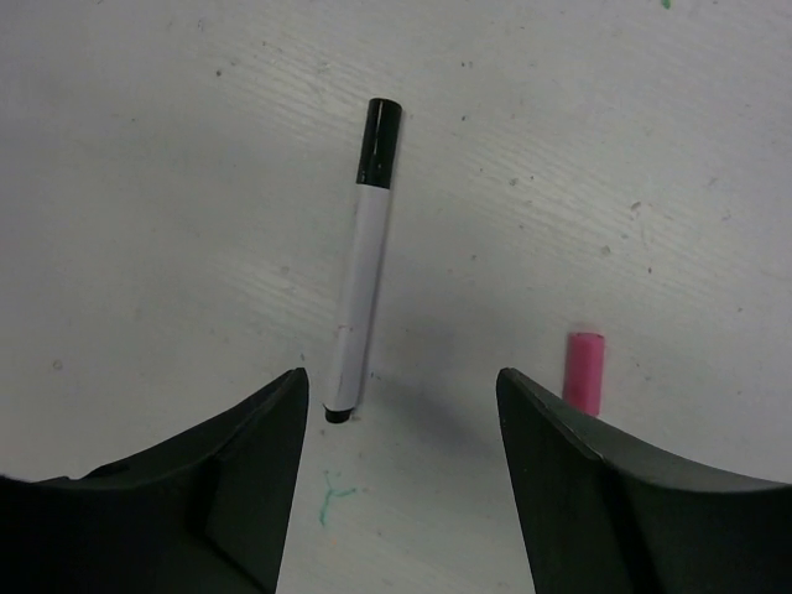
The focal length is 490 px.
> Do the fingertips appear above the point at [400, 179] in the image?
no
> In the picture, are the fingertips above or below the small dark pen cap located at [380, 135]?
below
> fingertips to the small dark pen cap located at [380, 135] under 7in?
yes
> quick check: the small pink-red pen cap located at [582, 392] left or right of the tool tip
right
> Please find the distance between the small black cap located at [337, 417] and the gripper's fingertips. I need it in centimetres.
6.3
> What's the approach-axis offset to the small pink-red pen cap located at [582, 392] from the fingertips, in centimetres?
0.9
